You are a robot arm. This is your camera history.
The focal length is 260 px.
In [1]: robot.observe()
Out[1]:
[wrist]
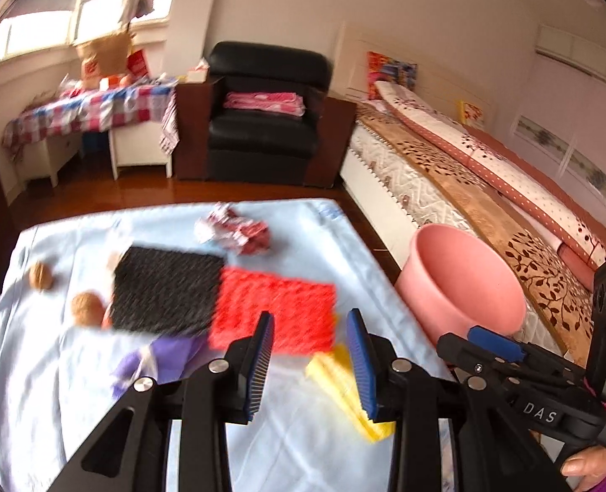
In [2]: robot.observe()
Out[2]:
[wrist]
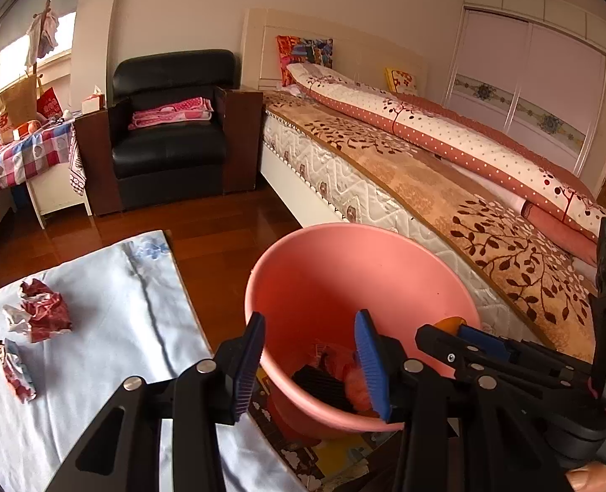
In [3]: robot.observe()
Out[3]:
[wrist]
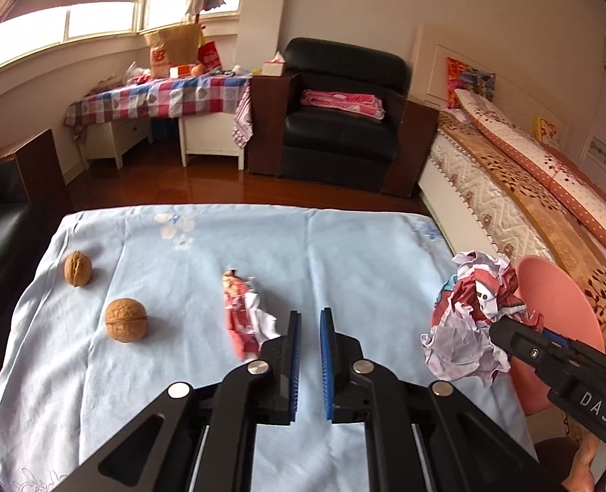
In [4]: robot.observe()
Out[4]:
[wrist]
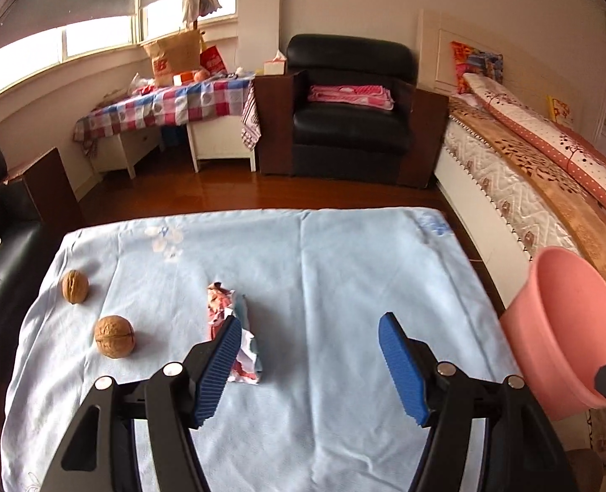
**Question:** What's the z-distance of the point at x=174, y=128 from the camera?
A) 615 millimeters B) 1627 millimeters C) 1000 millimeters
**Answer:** B

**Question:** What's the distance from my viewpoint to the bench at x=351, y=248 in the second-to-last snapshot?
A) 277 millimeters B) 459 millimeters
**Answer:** A

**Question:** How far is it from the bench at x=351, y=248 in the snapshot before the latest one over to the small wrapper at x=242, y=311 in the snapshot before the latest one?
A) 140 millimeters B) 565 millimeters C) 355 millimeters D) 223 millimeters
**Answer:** A

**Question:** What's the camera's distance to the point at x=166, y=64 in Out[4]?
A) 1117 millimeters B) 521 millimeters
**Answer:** A

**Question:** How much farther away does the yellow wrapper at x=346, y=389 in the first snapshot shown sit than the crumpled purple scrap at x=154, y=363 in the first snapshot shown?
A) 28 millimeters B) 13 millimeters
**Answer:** A

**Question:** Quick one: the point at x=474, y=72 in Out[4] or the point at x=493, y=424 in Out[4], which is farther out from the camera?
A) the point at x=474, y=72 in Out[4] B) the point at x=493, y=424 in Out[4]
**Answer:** A

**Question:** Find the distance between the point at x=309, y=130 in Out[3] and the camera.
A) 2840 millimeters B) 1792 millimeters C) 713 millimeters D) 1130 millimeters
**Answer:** D

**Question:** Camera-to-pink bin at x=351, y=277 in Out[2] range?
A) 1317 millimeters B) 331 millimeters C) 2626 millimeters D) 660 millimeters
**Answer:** B

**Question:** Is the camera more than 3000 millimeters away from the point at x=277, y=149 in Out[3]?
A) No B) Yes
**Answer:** A

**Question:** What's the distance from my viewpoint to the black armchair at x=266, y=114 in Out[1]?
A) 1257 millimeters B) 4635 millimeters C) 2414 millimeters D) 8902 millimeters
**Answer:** A

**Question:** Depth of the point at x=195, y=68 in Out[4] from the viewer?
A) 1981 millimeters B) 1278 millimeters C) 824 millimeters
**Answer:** B

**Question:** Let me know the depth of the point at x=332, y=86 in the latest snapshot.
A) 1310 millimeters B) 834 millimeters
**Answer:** A

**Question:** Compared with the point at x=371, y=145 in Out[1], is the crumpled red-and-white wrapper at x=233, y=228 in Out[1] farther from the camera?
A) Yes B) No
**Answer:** B

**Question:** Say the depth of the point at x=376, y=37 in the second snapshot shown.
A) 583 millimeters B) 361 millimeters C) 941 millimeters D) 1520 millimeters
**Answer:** D

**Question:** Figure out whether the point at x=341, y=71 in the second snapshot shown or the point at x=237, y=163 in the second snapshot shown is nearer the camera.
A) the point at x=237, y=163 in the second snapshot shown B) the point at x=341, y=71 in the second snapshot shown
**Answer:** A

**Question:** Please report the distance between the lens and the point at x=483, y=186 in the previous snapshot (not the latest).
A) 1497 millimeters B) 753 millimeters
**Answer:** B

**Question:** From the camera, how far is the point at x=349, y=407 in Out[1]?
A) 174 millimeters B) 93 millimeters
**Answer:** A

